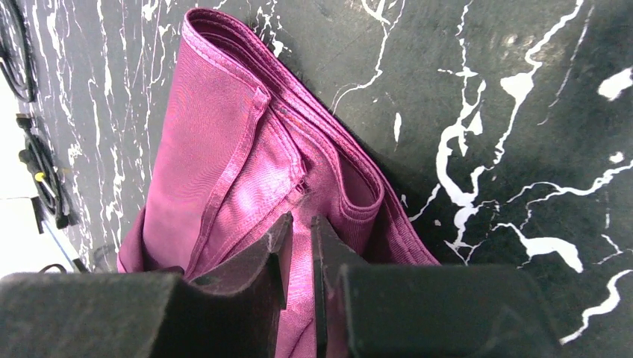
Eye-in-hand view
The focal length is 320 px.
The z-distance from the camera to the point at (262, 163) is 17 centimeters.
The z-distance from the camera to the point at (263, 301) is 9 centimeters.
The z-distance from the camera to the point at (496, 40) is 9 centimeters.
The z-distance from the camera to the point at (467, 60) is 10 centimeters.
The z-distance from the camera to the point at (350, 110) is 13 centimeters.
The z-distance from the camera to the point at (27, 177) is 60 centimeters.
The point at (284, 57) has a depth from the camera of 14 centimeters.
